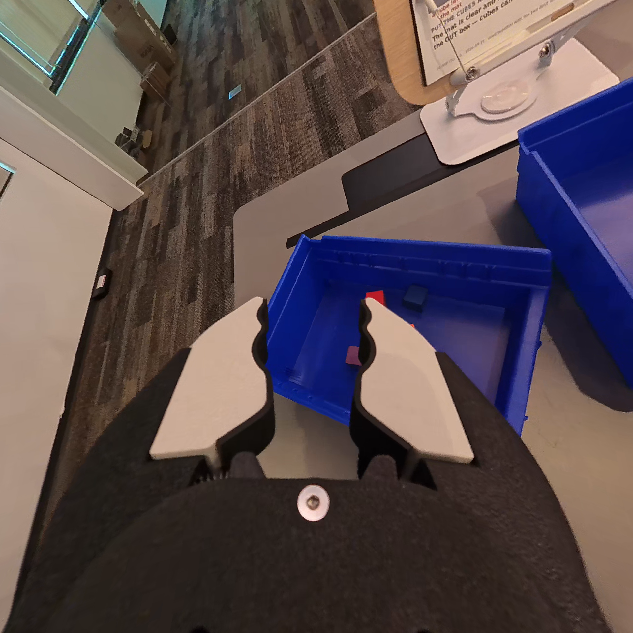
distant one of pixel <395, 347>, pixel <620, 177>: pixel <620, 177>
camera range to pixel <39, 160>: 230.0 cm
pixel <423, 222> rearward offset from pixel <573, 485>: 16.3 cm
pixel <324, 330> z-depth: 42.3 cm
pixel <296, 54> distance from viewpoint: 229.9 cm
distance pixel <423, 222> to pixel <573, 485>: 35.9 cm
